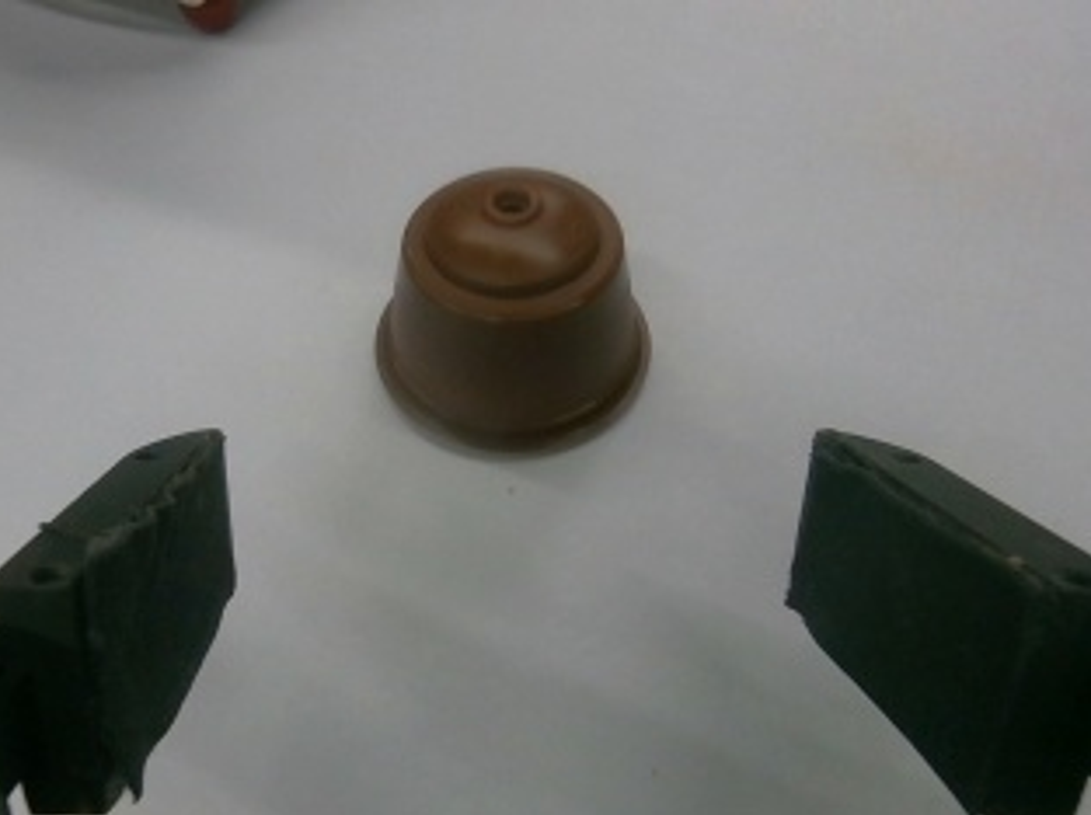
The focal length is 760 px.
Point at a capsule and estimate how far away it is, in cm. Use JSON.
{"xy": [510, 308], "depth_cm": 11.9}
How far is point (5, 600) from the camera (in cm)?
6.2
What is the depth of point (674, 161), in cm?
18.0
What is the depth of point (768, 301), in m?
0.15
